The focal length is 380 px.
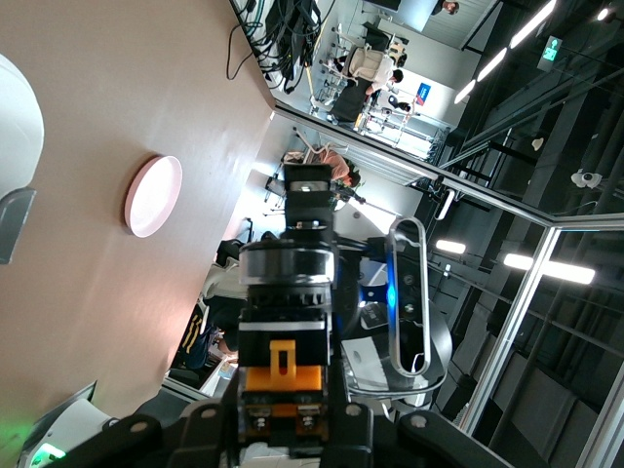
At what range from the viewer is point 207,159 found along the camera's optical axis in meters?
1.011

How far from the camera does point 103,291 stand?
2.522 feet

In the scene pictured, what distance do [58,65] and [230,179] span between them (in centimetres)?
81.9

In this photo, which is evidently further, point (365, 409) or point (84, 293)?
point (84, 293)

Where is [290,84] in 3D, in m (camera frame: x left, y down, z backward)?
(0.090, -0.549, -1.346)

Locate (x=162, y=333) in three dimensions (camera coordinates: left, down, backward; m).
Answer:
(0.496, 0.311, -1.222)

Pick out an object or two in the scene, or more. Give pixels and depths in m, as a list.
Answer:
- pink plate (152,196): 0.798 m

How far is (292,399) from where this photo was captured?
0.457 ft

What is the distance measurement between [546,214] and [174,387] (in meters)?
1.524

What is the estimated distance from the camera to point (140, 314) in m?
0.996

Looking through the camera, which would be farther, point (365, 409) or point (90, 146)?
point (90, 146)

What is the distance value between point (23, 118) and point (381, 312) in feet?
1.041

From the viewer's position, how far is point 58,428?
0.756 meters

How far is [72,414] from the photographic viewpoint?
2.566 ft

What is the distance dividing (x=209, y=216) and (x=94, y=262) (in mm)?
538

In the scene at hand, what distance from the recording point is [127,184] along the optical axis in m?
0.697

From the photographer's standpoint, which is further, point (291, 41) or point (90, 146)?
point (291, 41)

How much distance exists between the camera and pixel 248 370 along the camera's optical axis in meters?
0.143
